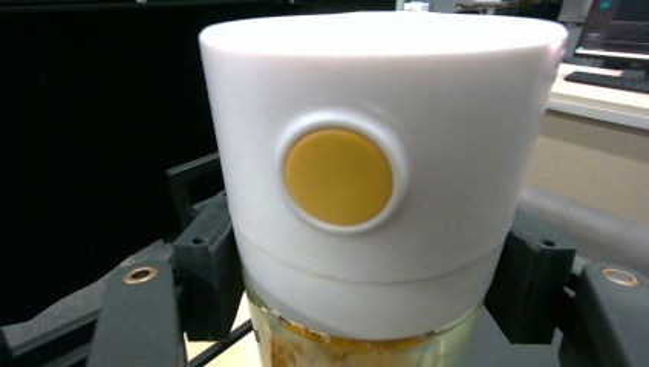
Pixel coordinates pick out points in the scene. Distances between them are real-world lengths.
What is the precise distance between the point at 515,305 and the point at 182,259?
74 millimetres

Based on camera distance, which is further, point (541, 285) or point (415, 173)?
point (541, 285)

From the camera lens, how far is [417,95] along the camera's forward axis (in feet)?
0.135

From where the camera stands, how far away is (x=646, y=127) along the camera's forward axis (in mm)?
1160

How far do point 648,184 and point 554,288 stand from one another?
1616mm

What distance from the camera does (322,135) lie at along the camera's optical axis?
0.145 feet

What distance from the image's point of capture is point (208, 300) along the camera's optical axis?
0.074 metres

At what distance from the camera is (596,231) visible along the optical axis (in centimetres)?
173.0

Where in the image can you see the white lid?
(375, 161)

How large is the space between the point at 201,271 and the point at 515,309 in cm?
7.0

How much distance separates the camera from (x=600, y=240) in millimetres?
1682

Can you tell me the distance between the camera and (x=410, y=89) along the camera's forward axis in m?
0.041

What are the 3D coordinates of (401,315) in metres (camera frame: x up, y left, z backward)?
(-0.024, -0.014, -0.060)

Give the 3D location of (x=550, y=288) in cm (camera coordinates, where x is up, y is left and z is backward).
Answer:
(-2.3, -4.9, -7.1)

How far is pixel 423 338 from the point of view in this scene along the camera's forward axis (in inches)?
2.56

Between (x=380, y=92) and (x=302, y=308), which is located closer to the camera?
(x=380, y=92)

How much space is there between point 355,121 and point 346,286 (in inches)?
1.15

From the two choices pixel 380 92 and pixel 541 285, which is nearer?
pixel 380 92
